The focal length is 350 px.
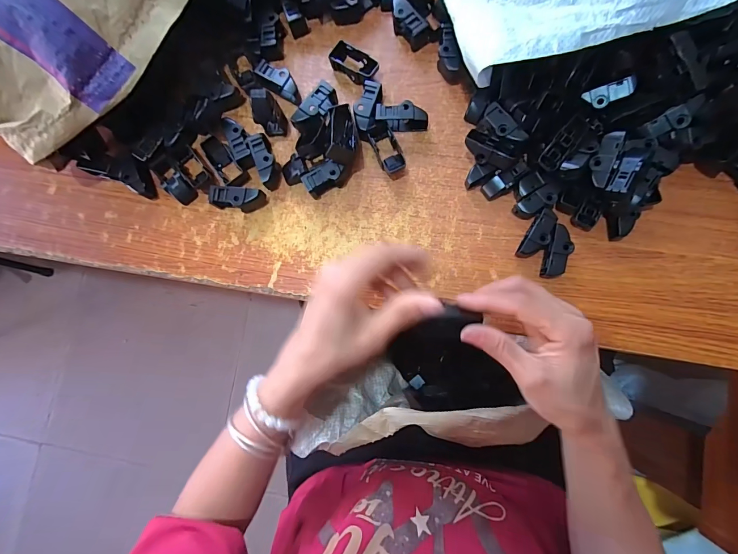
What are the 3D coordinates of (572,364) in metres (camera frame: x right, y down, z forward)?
(0.131, 0.056, 0.224)

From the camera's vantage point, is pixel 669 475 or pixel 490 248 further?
pixel 669 475

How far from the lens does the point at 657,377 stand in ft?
2.256

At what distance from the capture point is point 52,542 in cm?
95.2

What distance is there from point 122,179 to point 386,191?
0.254 metres

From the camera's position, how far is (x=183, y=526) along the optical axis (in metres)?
0.272

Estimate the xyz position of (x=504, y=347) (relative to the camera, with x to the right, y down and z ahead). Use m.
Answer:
(0.094, 0.049, 0.241)

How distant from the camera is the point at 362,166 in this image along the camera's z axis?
0.344 meters

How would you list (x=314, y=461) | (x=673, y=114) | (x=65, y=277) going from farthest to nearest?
(x=65, y=277)
(x=314, y=461)
(x=673, y=114)

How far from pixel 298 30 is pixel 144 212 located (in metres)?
0.245

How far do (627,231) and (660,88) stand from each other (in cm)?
11.4

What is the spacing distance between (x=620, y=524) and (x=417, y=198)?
0.974 feet

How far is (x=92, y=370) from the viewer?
1.049m

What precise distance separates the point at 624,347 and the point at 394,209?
0.237m

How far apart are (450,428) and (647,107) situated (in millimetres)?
333

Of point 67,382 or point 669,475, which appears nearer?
point 669,475

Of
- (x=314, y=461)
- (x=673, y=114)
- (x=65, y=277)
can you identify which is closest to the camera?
(x=673, y=114)

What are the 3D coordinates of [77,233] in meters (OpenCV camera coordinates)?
(-0.298, -0.045, 0.355)

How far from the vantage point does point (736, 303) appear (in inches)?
11.75

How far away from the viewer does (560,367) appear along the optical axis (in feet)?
0.743

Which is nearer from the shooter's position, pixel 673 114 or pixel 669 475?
pixel 673 114

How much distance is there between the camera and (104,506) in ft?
3.435

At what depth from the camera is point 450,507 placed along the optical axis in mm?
308
